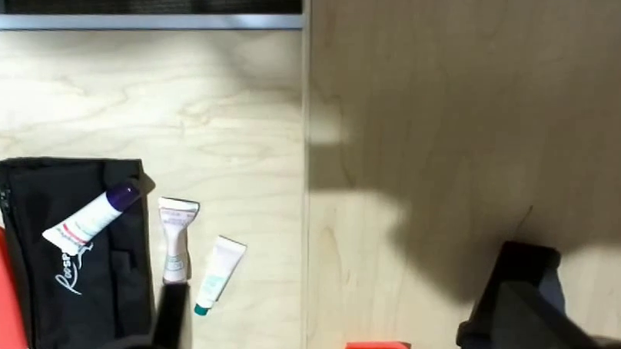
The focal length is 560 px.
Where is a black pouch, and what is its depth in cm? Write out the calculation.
Location: (85, 291)
Opposite edges: (11, 261), (147, 248)
Size in pixels = sqrt((147 - 11)^2 + (261 - 248)^2) = 137 px
Real size: about 10.2 cm
Depth = focal length * real size / size in pixels = 560 * 10.2 / 137 = 41.7 cm
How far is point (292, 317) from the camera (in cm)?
46.9
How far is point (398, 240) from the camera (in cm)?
34.8
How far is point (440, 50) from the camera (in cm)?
29.0
